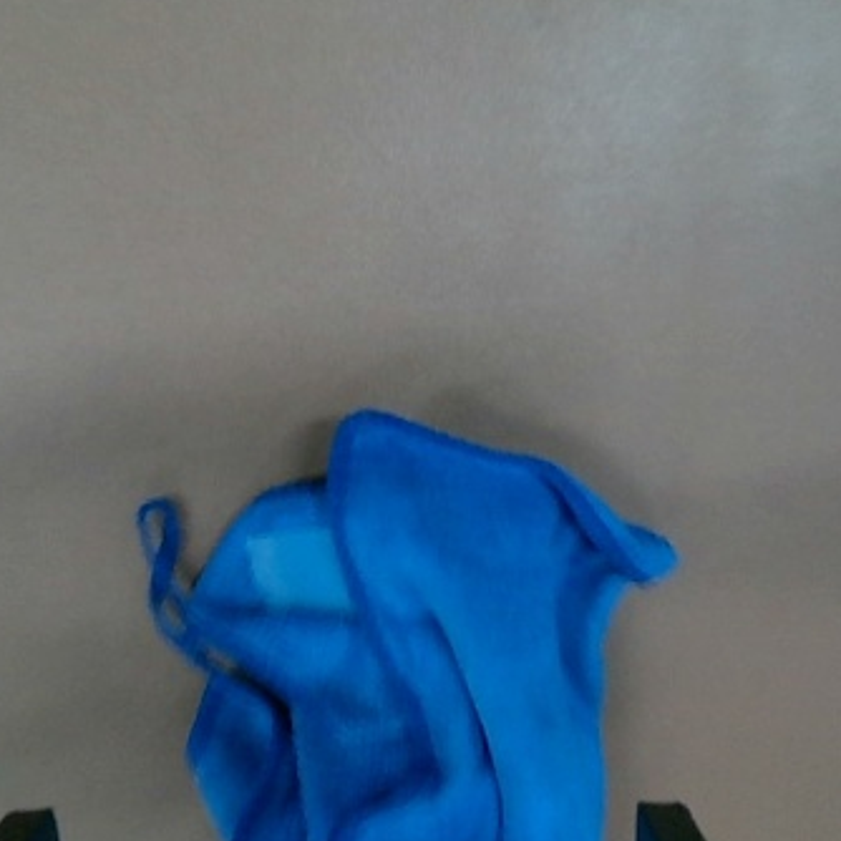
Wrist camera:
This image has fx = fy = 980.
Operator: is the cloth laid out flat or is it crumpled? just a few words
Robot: crumpled, with loose folds
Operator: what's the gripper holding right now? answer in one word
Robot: nothing
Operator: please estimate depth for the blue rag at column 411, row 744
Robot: Maybe 10.4 inches.
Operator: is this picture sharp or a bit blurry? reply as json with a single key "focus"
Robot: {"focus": "a bit blurry"}
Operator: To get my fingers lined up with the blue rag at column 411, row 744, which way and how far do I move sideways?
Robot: 0.4 inches right or so.
